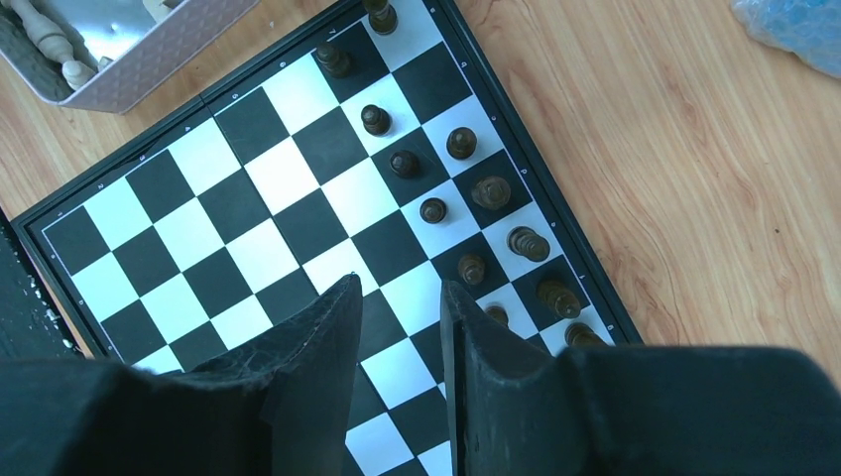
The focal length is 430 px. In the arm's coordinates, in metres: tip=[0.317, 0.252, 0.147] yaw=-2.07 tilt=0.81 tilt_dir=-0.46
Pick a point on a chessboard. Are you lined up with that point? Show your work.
Chessboard: at (348, 163)
Going straight down, the gripper lands at: (417, 252)
Gap right in the image ≈ -0.041 m
Gap up in the image ≈ 0.054 m
Image right, in the arm's axes = (cos(yaw), sin(yaw)) = (cos(-2.07), sin(-2.07)) = (-0.479, -0.878)
Image up, in the arm's axes = (-sin(yaw), cos(yaw)) = (0.878, -0.479)
Move = gap right × image right + gap up × image up = -0.041 × (-0.479, -0.878) + 0.054 × (0.878, -0.479) = (0.067, 0.010) m
Goal = tip + move = (0.317, 0.252) + (0.067, 0.010) = (0.384, 0.262) m
Distance to move = √(0.067² + 0.010²) = 0.068 m
Lined up (within 0.02 m)? 0.068 ≥ 0.02, so no
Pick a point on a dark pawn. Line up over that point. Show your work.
Dark pawn: at (462, 143)
Going straight down, the gripper lands at: (417, 252)
Gap right in the image ≈ 0.026 m
Gap up in the image ≈ 0.062 m
Image right, in the arm's axes = (cos(yaw), sin(yaw)) = (cos(-2.07), sin(-2.07)) = (-0.479, -0.878)
Image up, in the arm's axes = (-sin(yaw), cos(yaw)) = (0.878, -0.479)
Move = gap right × image right + gap up × image up = 0.026 × (-0.479, -0.878) + 0.062 × (0.878, -0.479) = (0.042, -0.053) m
Goal = tip + move = (0.317, 0.252) + (0.042, -0.053) = (0.359, 0.199) m
Distance to move = √(0.042² + (-0.053)²) = 0.068 m
Lined up already (within 0.02 m)? 0.068 ≥ 0.02, so no
